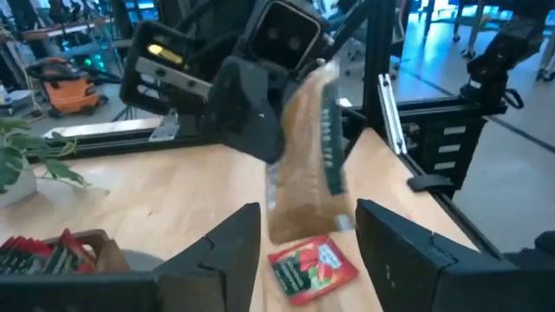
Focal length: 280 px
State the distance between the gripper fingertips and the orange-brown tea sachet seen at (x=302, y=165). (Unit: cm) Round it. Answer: 2 cm
